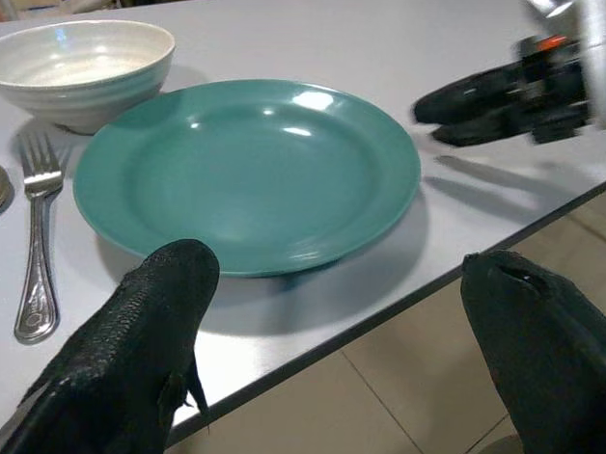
Tell me whether pixel column 462, row 247 is closer to the camera than pixel column 320, row 101. Answer yes or no. yes
Compute the depth of pixel column 215, row 182 in camera coordinates. Round it. Answer in a sentence. Relative to the camera, pixel column 215, row 182 sits at a depth of 27 centimetres.
Which one's nearer, pixel column 564, row 368 or pixel column 251, row 205? Answer in a sentence. Checking pixel column 564, row 368 against pixel column 251, row 205, the one with less depth is pixel column 564, row 368.
How much distance separates the camera from pixel column 162, row 169? Round it. Answer in a sentence. The camera is separated from pixel column 162, row 169 by 28 centimetres.
Please tell me the depth of pixel column 15, row 96 as seen from the camera. Round it. Answer in a sentence. The depth of pixel column 15, row 96 is 27 centimetres.
Now find how far pixel column 251, row 205 is from pixel column 15, row 96. Round it. Answer in a sentence. The actual distance between pixel column 15, row 96 and pixel column 251, row 205 is close to 18 centimetres.
